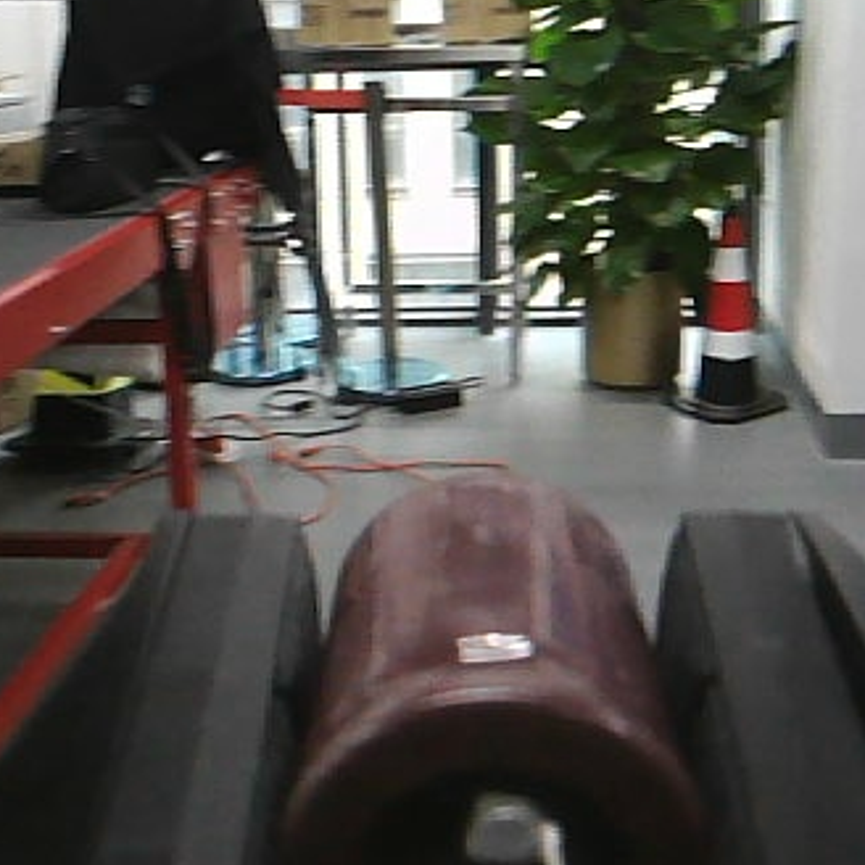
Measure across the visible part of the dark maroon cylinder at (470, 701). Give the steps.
Physical size ≈ 2.5 cm
Edge pixels: (315, 701), (663, 701)
Size in pixels = 663 - 315 = 348 px
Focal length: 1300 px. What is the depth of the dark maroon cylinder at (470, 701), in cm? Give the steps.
Depth = focal length × physical size / size in pixels = 1300 × 2.5 / 348 = 9.3 cm
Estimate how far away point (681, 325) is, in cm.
329.6
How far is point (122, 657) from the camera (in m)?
0.092
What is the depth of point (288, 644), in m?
0.097
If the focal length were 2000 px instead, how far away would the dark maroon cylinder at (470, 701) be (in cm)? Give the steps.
Depth = focal length × physical size / size in pixels = 2000 × 2.5 / 348 = 14.4 cm
